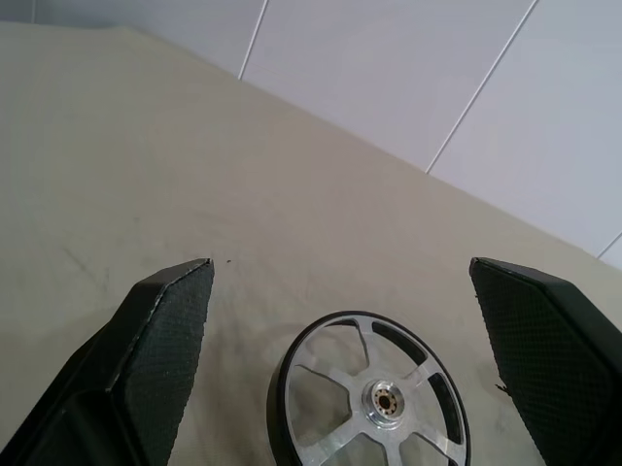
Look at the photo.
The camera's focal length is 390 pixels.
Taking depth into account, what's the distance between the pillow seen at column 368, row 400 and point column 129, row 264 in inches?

No pillow in view, so I can't say.

Compute the norm of the vector from the rotor seen at column 370, row 394 to point column 312, row 447. [inches]

approximately 1.1 inches

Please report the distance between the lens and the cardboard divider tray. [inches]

I'd need a view that shows the cardboard divider tray, and this one doesn't.

